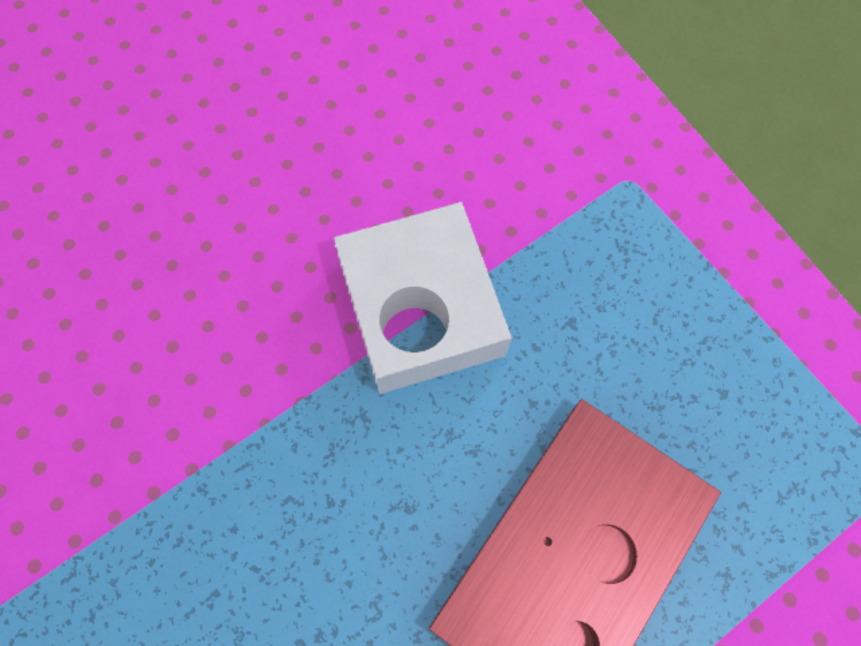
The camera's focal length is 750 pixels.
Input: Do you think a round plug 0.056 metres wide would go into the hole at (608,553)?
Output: no
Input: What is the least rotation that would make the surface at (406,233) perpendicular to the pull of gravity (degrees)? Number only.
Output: 0
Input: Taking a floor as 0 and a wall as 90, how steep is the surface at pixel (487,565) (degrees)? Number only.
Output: 0
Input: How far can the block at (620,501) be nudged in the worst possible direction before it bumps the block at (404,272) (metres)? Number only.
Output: 0.047
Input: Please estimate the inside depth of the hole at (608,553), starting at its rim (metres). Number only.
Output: 0.008
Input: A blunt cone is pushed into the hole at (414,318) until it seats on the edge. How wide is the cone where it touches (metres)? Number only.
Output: 0.037
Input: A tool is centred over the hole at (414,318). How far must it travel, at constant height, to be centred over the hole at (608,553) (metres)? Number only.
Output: 0.152
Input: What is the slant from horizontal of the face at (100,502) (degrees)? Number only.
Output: 0
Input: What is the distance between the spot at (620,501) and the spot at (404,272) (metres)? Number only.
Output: 0.162
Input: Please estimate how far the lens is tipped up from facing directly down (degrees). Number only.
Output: 19
